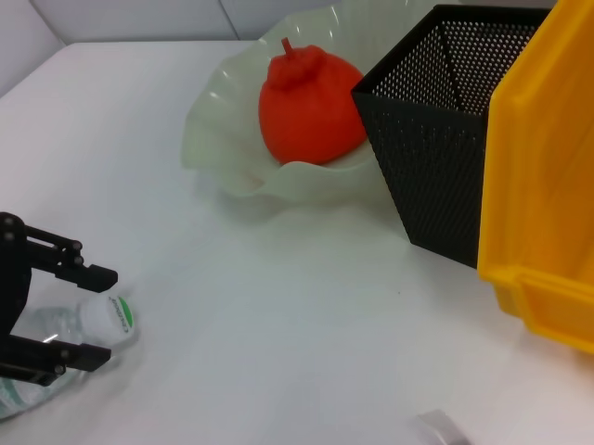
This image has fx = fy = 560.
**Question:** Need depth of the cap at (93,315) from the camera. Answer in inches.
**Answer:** Maybe 12.9 inches.

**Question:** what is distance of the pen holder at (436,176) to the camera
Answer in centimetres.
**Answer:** The depth is 26.1 centimetres.

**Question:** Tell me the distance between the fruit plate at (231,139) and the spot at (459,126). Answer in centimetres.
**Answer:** Somewhere around 24.3 centimetres.

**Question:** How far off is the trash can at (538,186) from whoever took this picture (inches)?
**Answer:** Approximately 8.7 inches.

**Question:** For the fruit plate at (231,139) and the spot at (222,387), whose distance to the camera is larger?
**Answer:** The fruit plate at (231,139), it's more distant.

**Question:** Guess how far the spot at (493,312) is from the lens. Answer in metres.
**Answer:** It's roughly 0.278 metres from the lens.

